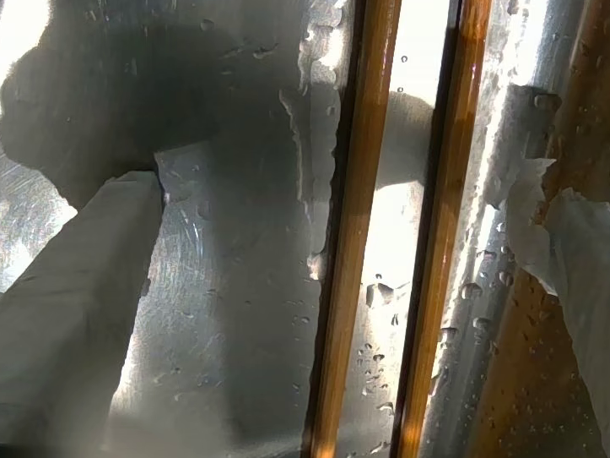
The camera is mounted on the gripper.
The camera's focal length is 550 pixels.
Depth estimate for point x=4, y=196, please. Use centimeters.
11.7

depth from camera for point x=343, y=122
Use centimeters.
13.0

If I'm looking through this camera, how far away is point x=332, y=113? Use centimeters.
12.9

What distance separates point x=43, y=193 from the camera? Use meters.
0.119

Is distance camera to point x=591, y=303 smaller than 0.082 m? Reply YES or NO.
NO.

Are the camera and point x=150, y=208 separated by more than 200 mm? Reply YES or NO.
NO.

